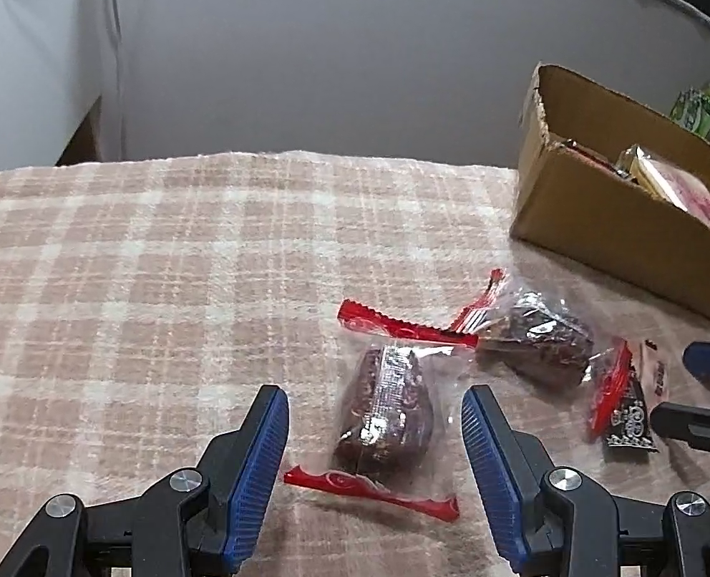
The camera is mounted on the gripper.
Okay, the point at 25,68 versus the point at 169,98: which one's closer to the camera?
the point at 25,68
Okay, the point at 237,8 versus the point at 514,356: which one's closer to the camera?
the point at 514,356
Okay, the point at 288,358 versus the point at 600,502: which one's closer to the camera?
the point at 600,502
Depth of the point at 631,515 from the viewer in millimetres? A rough figure will do.
67 mm
The point at 237,8 is how far from the point at 25,68 in millimetres? A rough figure will do.
305 mm
